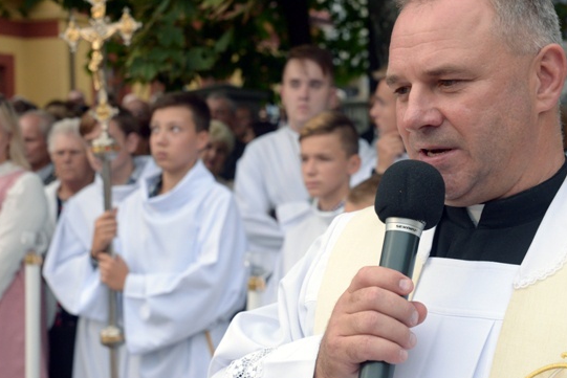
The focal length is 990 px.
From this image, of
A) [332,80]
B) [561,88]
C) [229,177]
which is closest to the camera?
[561,88]

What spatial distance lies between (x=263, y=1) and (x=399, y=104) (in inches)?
189

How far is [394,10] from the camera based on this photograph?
622 centimetres

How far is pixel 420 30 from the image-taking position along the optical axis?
6.61 ft

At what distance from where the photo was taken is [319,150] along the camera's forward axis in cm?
522

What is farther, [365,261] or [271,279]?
[271,279]

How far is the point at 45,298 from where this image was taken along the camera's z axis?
254 inches

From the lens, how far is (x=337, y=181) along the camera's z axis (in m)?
5.22

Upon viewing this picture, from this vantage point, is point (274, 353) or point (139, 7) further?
point (139, 7)

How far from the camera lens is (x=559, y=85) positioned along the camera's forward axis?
82.0 inches

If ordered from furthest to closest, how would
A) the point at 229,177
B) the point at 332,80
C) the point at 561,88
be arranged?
1. the point at 229,177
2. the point at 332,80
3. the point at 561,88

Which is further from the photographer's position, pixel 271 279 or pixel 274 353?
pixel 271 279

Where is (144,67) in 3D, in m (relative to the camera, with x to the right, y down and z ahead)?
(-0.98, -0.85, 6.92)

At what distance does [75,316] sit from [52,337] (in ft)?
0.66

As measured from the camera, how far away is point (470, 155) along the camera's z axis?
1986mm

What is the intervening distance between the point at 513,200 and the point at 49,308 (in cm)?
493

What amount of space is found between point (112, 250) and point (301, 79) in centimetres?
170

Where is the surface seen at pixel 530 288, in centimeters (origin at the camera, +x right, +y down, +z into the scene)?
(50, 20, 198)

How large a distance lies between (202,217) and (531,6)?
3.67 meters

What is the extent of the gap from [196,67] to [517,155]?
17.6 feet

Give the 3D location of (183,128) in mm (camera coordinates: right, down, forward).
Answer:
(-570, -348, 5645)

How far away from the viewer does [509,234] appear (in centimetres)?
209

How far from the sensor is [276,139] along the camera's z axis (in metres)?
6.63
